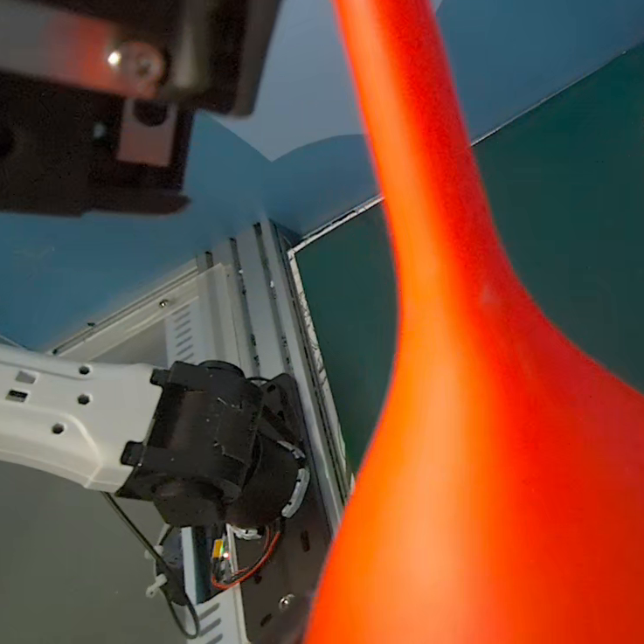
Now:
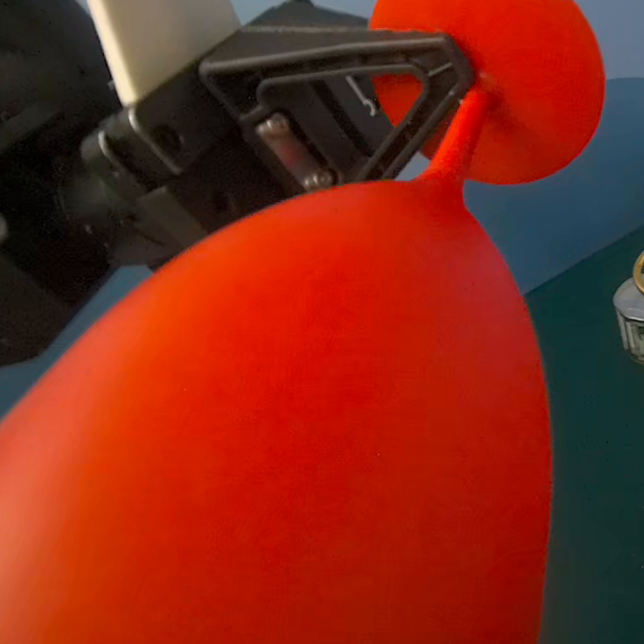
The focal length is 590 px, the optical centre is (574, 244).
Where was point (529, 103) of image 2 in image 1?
moved
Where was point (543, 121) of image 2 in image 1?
moved
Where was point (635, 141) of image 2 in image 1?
out of view
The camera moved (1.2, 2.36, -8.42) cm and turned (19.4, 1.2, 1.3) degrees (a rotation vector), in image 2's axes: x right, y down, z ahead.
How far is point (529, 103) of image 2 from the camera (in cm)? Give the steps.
Same point in image 1: it moved, so can't triangulate
Depth by eye ≈ 18.7 cm
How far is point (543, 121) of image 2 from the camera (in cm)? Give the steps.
Same point in image 1: it moved, so can't triangulate
Depth by eye ≈ 18.9 cm
